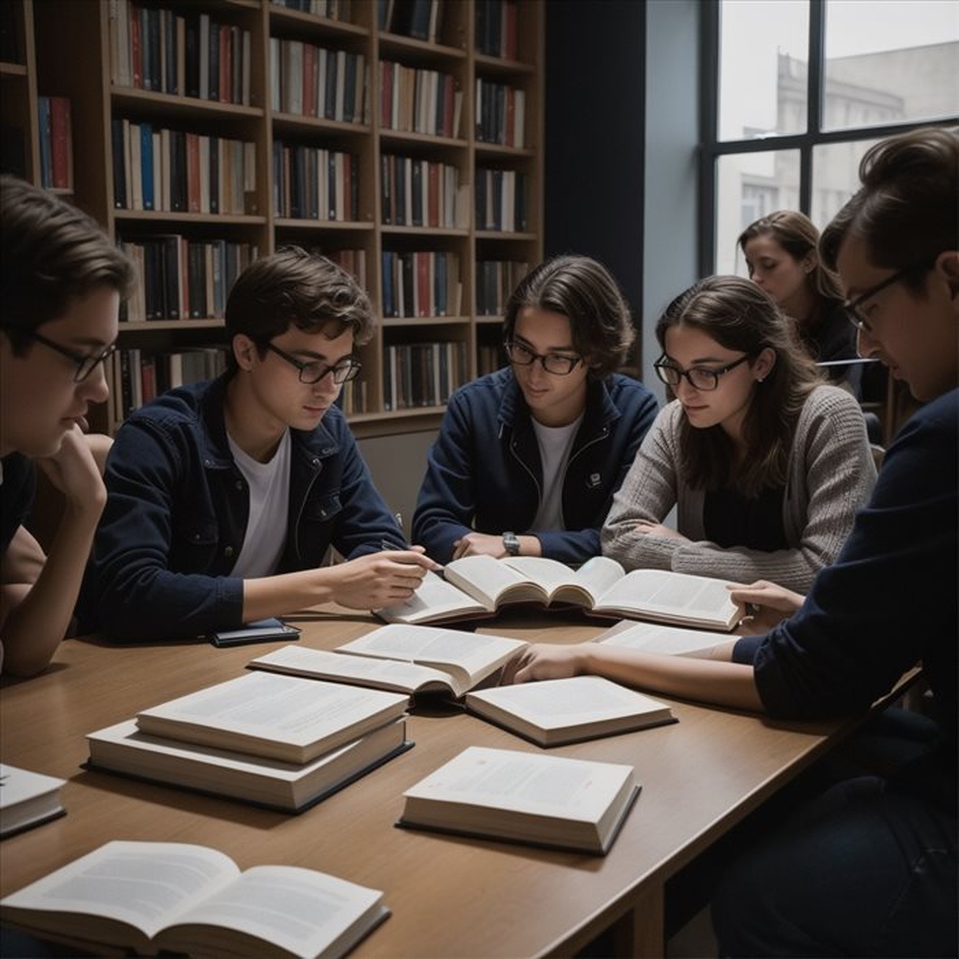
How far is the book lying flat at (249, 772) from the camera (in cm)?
121.5
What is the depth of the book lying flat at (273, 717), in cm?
126.4
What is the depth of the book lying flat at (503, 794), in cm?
112.6
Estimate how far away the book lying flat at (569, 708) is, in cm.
140.9
